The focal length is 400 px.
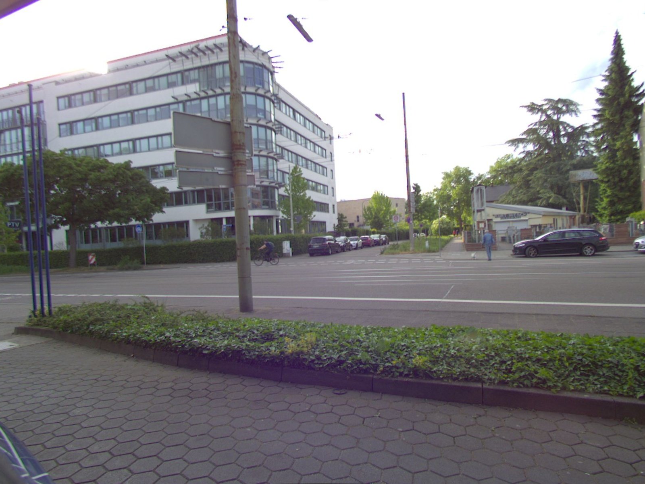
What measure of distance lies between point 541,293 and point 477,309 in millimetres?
2691

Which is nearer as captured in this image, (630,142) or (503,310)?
(503,310)

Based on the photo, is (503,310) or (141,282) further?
(141,282)

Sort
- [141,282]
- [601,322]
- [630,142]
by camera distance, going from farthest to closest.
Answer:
[630,142] → [141,282] → [601,322]

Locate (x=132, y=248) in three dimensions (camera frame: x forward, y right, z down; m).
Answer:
(42.54, -19.95, 0.64)

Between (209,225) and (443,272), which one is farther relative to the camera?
(209,225)

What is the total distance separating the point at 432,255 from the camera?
93.5 ft

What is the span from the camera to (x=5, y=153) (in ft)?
166

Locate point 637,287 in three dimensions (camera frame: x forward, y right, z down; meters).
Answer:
(10.18, 8.02, 1.12)

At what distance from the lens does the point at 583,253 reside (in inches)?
872

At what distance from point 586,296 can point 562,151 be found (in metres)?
74.2

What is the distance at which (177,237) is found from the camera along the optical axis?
41006 mm

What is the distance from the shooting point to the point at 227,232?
38.9 meters

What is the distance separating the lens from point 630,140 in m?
36.9

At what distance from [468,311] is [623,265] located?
1027 centimetres

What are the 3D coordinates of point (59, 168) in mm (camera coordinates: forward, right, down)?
(29667, -19252, -5210)

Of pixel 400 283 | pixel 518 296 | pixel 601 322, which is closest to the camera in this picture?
pixel 601 322

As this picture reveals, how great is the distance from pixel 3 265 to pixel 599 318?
4985 cm

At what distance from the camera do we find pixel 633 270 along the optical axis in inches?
530

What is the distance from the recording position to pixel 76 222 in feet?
110

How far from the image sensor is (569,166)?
6737 cm

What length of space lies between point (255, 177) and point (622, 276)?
37.1ft

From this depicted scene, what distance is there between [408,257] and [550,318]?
20.5 m
